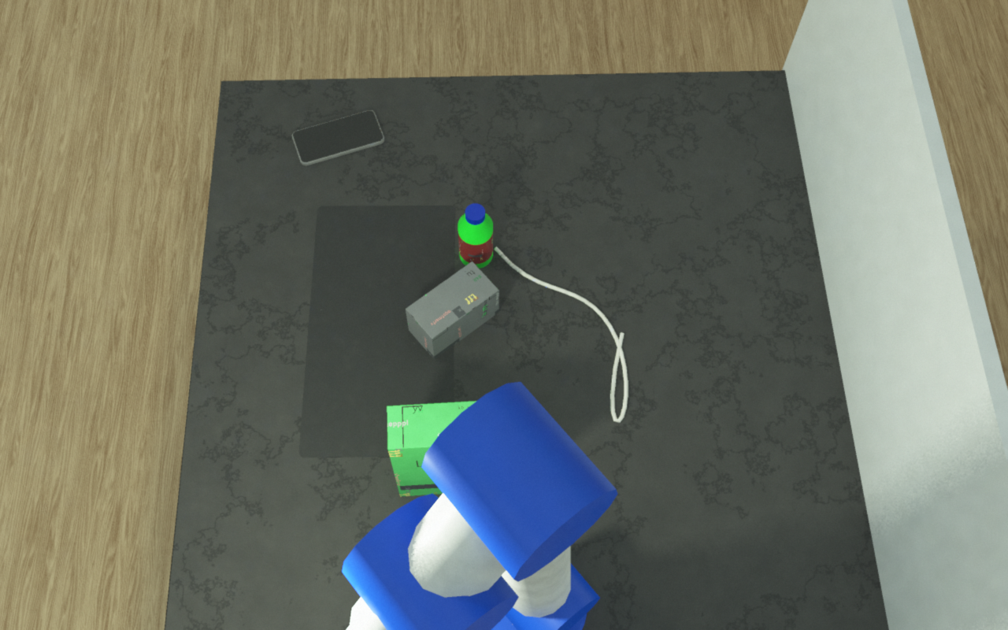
Please compute the straight-line distance between the phone seen at 338,137 and the bottle seen at 476,236.
Answer: approx. 35 cm
Estimate the distance between the camera and point 690,461.
Answer: approx. 157 cm
What's farther from the viewpoint: the phone seen at 338,137 or point 157,358?
Answer: point 157,358
Need depth of point 483,227 from the camera.
Answer: approx. 162 cm
Say how far the box seen at 453,309 is from point 306,141.
Answer: approx. 44 cm
